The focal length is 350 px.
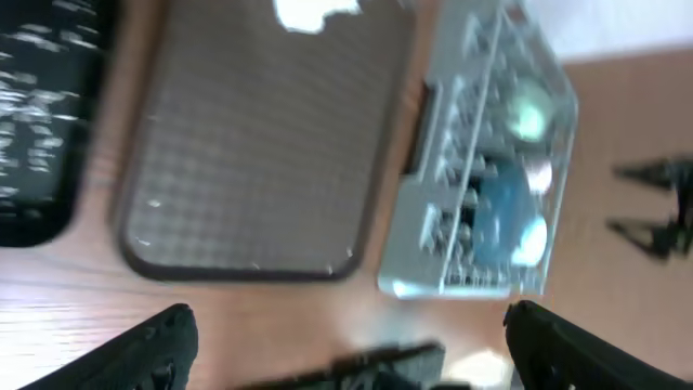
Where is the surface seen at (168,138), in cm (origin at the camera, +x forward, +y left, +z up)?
(29.3, 15.1, 4.8)

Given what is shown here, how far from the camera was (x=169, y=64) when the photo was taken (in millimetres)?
285

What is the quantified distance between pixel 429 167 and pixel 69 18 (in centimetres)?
41.3

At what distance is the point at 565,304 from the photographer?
0.844 m

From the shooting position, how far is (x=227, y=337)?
1.170 ft

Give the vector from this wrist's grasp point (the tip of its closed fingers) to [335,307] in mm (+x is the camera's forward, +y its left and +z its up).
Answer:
(367, 18, -112)

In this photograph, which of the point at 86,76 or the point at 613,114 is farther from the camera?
the point at 613,114

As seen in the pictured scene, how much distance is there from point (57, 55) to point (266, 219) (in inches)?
8.33

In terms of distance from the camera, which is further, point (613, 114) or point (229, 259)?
point (613, 114)

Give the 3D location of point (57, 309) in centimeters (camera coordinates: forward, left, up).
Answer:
(25.5, 21.4, -8.3)

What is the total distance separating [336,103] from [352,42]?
7.8cm

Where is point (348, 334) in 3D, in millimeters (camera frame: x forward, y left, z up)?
(487, 2, -192)

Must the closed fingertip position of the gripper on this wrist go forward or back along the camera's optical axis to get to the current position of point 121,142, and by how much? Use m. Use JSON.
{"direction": "forward", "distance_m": 0.174}

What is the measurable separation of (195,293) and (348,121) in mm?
255

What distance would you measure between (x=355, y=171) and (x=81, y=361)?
15.87 inches

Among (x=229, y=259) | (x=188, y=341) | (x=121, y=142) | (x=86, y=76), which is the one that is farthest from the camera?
(x=229, y=259)

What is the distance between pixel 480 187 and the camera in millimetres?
576

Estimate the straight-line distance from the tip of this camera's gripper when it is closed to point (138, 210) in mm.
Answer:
255

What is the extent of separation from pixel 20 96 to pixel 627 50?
1.126m

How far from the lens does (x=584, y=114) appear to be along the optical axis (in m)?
0.883

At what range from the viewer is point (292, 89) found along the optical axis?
1.224ft

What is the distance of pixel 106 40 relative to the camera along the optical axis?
25.3cm

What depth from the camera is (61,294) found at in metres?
0.255

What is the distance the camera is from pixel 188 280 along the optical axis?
32.0 cm

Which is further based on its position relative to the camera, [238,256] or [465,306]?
[465,306]

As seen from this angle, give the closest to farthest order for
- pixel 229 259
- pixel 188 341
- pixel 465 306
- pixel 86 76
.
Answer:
1. pixel 188 341
2. pixel 86 76
3. pixel 229 259
4. pixel 465 306

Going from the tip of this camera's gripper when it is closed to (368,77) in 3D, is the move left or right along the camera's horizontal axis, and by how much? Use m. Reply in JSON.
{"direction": "right", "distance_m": 0.026}
